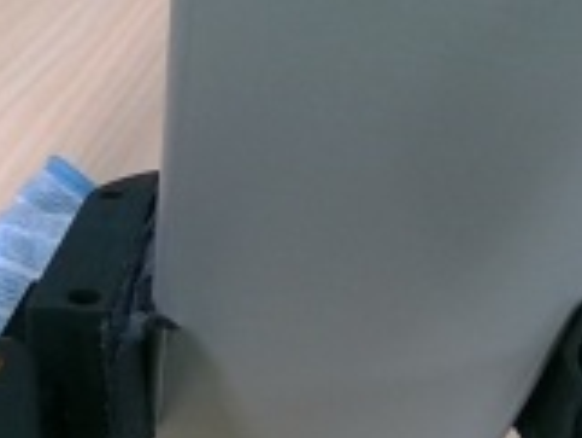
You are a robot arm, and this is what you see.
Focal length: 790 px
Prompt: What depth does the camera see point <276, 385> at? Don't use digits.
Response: three inches

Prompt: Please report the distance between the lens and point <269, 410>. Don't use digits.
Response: three inches

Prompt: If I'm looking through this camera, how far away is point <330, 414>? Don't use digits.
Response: three inches

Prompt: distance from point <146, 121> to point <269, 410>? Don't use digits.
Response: thirteen inches

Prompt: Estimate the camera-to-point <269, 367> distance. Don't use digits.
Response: three inches

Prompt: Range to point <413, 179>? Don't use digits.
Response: three inches

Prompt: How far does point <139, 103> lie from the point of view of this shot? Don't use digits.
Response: sixteen inches

